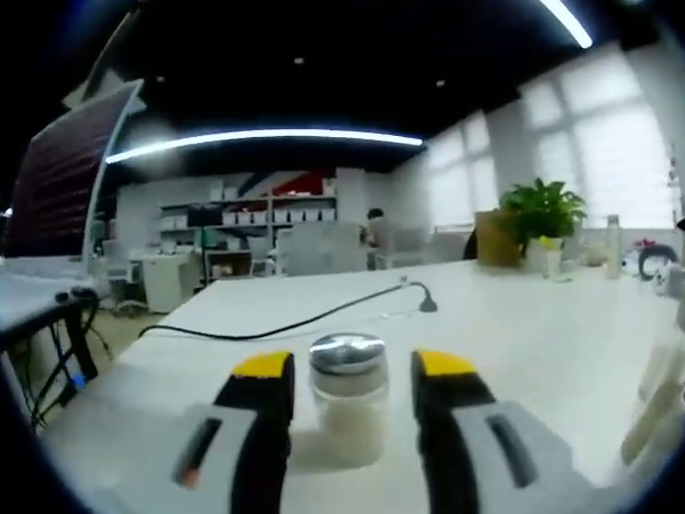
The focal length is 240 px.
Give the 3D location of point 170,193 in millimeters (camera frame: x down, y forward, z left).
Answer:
(-1409, 4332, 4008)

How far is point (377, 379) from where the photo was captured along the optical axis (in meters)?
0.119

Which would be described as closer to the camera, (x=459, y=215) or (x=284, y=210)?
(x=459, y=215)

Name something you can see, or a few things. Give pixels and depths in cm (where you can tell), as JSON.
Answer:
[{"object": "laptop screen", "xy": [63, 183]}, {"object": "clear seasoning bottle", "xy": [348, 394]}, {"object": "white table", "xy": [531, 343], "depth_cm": 24.1}, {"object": "black cable", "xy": [293, 326]}]

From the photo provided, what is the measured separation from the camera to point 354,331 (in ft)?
1.243

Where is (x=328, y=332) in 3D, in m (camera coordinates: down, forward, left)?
(0.125, 0.378, 0.024)

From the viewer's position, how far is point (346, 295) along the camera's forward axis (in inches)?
25.14

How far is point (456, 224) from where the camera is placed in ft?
11.444

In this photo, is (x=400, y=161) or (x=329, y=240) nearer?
(x=329, y=240)

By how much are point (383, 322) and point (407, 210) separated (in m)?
4.964

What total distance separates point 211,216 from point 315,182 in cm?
255.3

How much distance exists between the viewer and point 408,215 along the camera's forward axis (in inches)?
197.52

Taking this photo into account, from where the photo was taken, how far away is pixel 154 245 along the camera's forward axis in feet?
13.804

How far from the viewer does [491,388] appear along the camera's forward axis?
0.178 m

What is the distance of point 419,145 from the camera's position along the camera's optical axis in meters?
4.229

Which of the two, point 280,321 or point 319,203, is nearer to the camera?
point 280,321

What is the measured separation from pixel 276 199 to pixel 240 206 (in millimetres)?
833

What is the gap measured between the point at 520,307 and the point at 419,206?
444.0 cm
